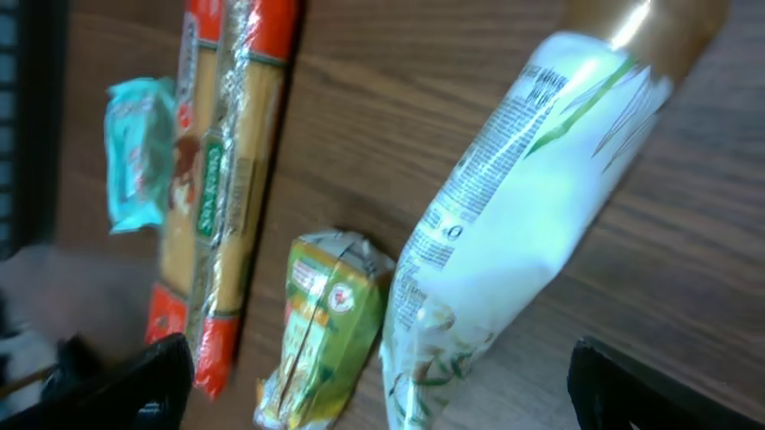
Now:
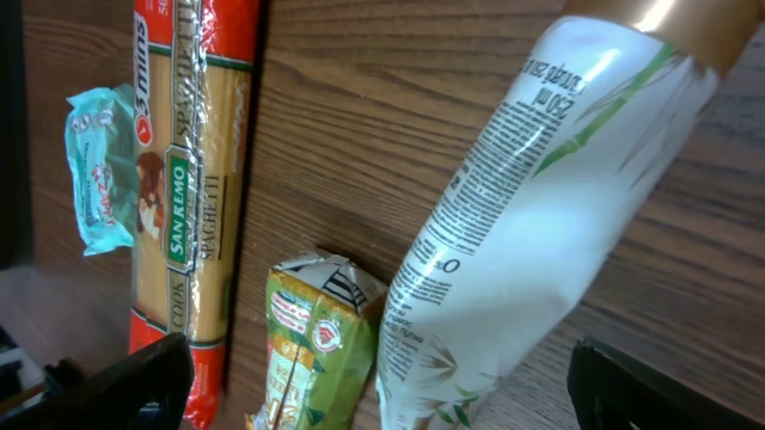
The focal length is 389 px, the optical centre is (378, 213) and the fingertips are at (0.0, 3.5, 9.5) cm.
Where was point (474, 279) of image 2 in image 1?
[474, 244]
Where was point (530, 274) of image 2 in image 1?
[520, 241]
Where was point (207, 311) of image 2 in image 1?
[227, 283]
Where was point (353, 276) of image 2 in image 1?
[366, 249]
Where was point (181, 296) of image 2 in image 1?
[205, 268]
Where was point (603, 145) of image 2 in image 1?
[581, 132]
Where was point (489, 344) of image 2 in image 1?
[484, 301]
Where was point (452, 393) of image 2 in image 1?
[450, 343]
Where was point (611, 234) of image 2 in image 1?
[587, 210]
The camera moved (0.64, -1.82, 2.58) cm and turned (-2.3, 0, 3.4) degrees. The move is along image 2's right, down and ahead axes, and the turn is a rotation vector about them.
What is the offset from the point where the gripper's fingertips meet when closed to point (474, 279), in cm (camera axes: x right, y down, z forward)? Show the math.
Match in image 1: (474, 244)
Lens distortion: small
With the camera's turn undone = (474, 244) rotated by (2.3, 0, -3.4) degrees = (475, 223)
Shift in y = 223 - 279 = -56 px
Pixels from centre = 223 - 213 = 10 px
Depth = (focal length * move down - pixels from centre * move ahead) / shift = (389 * (-1.82) - 10 * 2.58) / (-56) = (-707.98 - 25.8) / (-56) = -733.78 / (-56) = 13.1 cm
Right of the camera = (x - centre x) * depth / focal length = (474 - 378) * 13.1 / 389 = 3.2 cm
Down from the camera = (y - centre y) * depth / focal length = (279 - 213) * 13.1 / 389 = 2.2 cm
From the fingertips = (right, down, depth) - fingertips = (3.2, 2.2, 13.1) - (0.0, 3.5, 9.5) = (3.2, -1.3, 3.6) cm
Between the fingers? no
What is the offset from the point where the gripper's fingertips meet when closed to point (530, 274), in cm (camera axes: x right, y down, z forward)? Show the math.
Match in image 1: (520, 241)
Lens distortion: small
With the camera's turn undone = (520, 241) rotated by (2.3, 0, -3.4) degrees = (521, 217)
Shift in y = 217 - 274 = -57 px
Pixels from centre = 217 - 213 = 4 px
Depth = (focal length * move down - pixels from centre * move ahead) / shift = (389 * (-1.82) - 4 * 2.58) / (-57) = (-707.98 - 10.32) / (-57) = -718.3 / (-57) = 12.6 cm
Right of the camera = (x - centre x) * depth / focal length = (530 - 378) * 12.6 / 389 = 4.9 cm
Down from the camera = (y - centre y) * depth / focal length = (274 - 213) * 12.6 / 389 = 2.0 cm
From the fingertips = (right, down, depth) - fingertips = (4.9, 2.0, 12.6) - (0.0, 3.5, 9.5) = (4.9, -1.5, 3.1) cm
Between the fingers? no
